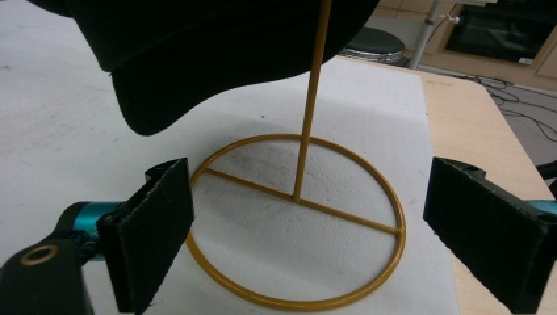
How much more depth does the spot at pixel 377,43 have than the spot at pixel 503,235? 0.986 m
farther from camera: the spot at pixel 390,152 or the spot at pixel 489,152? the spot at pixel 489,152
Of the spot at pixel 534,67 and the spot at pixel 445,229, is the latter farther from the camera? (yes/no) no
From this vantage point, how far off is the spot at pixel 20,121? 0.260 m
